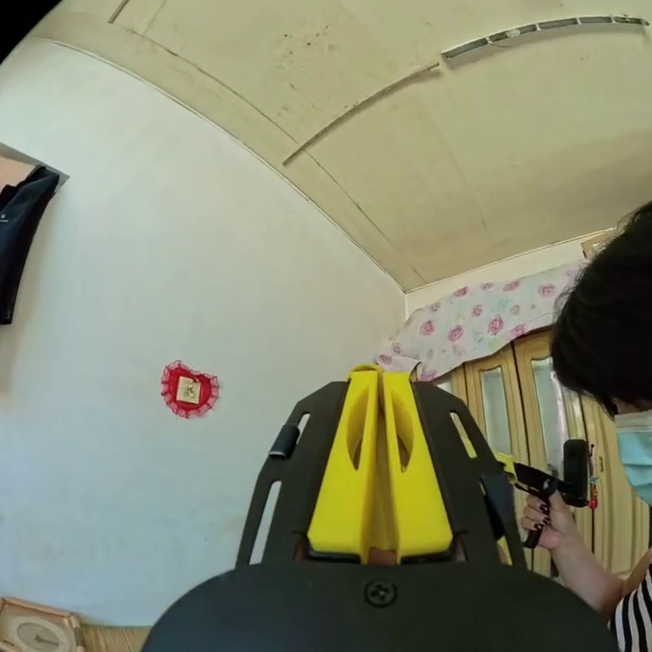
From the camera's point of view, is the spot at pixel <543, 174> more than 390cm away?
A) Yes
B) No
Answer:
B)
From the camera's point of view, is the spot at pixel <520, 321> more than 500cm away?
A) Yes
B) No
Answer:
B)
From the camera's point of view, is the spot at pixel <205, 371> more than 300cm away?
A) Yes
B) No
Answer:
B)
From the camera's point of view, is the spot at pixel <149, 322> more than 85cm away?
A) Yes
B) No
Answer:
A)
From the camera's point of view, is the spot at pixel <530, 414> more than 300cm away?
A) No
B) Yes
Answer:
A)
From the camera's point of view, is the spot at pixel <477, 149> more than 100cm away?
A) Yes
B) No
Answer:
A)
